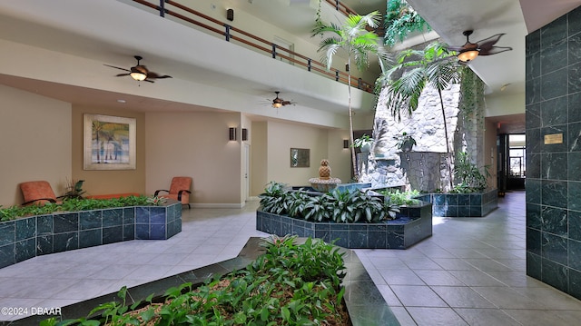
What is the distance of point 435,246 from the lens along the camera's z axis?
4.00 m

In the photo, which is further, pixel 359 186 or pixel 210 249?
pixel 359 186

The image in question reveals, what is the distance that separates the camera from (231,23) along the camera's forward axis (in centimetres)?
779

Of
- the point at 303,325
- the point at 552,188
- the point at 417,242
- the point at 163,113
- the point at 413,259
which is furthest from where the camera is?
the point at 163,113

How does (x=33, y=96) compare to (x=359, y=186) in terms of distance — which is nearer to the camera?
(x=33, y=96)

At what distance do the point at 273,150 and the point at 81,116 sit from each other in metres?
5.41

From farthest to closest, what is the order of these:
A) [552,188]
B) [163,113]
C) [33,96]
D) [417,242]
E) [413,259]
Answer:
[163,113], [33,96], [417,242], [413,259], [552,188]

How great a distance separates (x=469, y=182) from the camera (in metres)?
7.04

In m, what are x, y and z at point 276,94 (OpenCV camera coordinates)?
(-0.40, -1.94, 7.35)

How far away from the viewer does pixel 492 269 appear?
3.14m

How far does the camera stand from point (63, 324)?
1.06 metres

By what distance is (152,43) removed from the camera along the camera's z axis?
452 cm

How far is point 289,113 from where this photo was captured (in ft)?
28.0

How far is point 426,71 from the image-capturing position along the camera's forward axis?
5.34m

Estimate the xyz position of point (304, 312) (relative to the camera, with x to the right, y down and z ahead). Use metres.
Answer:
(0.07, 0.72, 1.24)

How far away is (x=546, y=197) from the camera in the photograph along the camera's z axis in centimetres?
272

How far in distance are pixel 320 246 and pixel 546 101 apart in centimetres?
287

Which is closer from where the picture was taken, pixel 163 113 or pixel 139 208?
pixel 139 208

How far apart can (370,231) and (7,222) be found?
15.9 feet

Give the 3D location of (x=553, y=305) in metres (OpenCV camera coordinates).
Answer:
(2.37, 1.29, 2.33)

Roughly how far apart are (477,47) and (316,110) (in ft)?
19.2

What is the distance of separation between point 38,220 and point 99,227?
72 centimetres

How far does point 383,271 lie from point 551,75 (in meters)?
2.74
